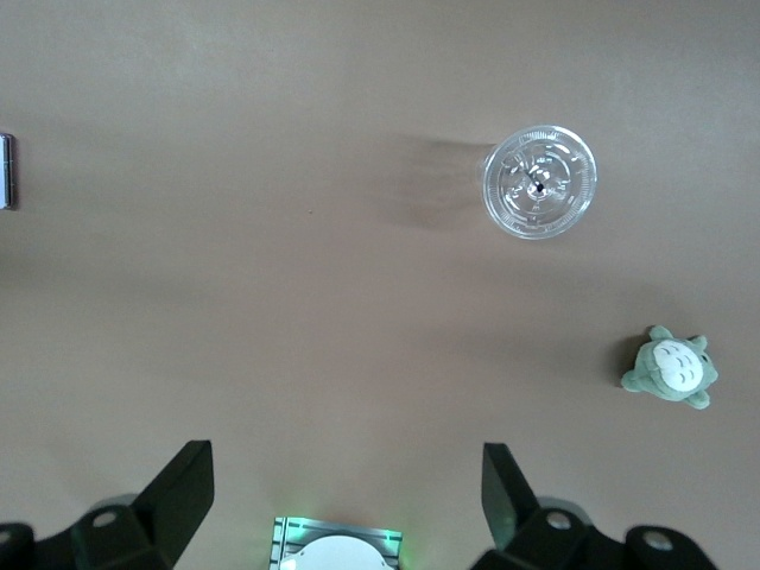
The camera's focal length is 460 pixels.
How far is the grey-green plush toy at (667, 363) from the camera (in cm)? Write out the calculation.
True size ≈ 10.0 cm
Edge pixels: (638, 356), (716, 377)
Size in pixels = √((716 - 638)² + (377 - 356)²) = 81 px
Depth = focal length · true size / size in pixels = 460 · 10.0 / 81 = 56.8 cm
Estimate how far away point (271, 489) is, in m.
0.680
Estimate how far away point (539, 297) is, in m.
0.584
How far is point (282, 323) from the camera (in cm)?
59.5
